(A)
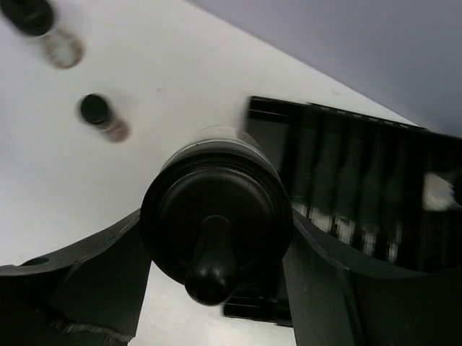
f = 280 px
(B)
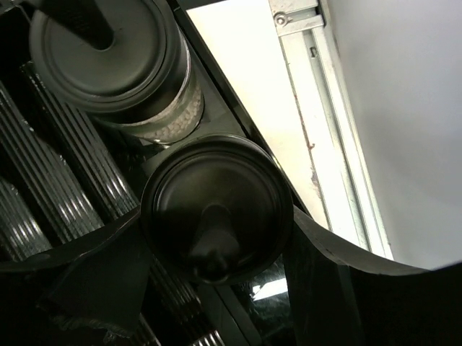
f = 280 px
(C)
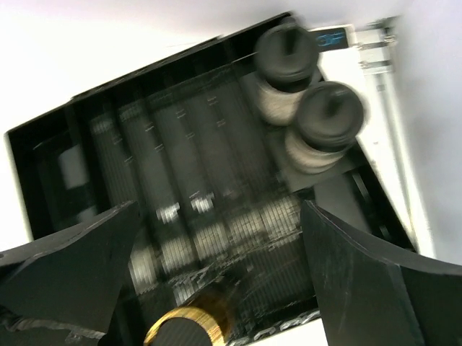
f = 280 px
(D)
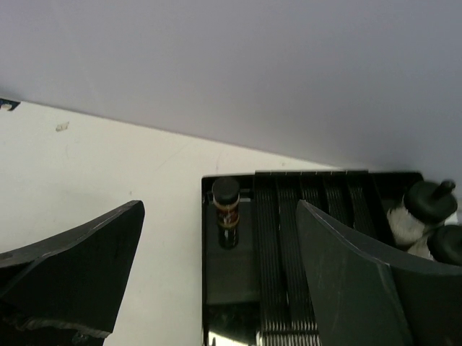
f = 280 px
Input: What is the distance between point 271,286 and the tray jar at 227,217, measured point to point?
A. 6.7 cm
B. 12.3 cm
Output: B.
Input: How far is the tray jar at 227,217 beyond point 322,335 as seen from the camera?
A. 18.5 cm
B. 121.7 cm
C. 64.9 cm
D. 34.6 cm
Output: D.
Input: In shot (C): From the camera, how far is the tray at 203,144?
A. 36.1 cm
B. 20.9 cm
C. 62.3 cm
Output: A.
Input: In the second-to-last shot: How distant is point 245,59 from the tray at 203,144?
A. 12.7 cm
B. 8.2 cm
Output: A.
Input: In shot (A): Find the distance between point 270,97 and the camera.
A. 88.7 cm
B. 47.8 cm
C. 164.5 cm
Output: B.
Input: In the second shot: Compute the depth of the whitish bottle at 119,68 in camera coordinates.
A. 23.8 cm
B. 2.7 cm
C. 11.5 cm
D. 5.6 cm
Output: C.
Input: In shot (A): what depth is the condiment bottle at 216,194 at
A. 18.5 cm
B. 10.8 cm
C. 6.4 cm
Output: B.
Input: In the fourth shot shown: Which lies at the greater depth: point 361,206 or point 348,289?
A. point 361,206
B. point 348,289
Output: A.
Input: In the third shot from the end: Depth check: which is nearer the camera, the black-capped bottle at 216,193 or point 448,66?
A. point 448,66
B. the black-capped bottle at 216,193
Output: B.
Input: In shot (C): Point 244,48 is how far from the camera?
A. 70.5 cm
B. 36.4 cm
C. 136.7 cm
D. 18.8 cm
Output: B.
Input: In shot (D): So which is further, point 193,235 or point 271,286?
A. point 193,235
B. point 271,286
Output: A.
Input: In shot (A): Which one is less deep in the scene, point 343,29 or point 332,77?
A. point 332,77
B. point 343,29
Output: B.
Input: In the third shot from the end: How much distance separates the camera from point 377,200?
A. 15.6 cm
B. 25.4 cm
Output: B.
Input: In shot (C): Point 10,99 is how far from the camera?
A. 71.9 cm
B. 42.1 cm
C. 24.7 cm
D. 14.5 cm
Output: B.
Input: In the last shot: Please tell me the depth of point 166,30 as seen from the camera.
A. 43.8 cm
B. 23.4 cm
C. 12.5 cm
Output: A.
